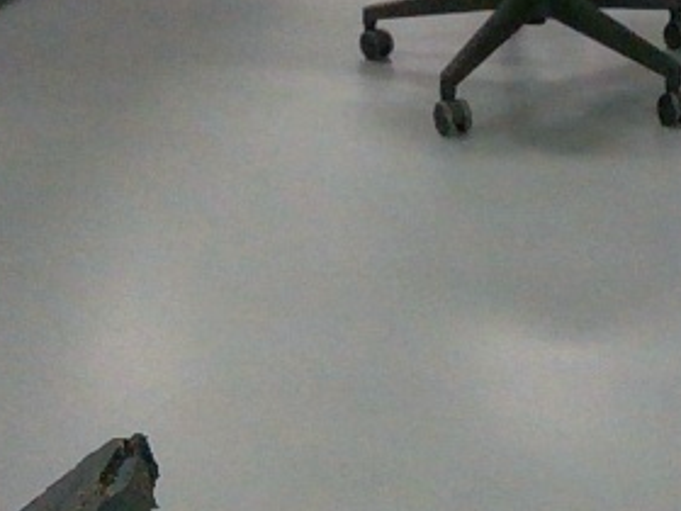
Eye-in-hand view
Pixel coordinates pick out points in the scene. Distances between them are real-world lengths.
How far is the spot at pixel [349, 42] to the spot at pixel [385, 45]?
0.122 m.

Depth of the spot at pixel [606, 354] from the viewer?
1.054 m.

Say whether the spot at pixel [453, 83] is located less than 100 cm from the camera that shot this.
No.

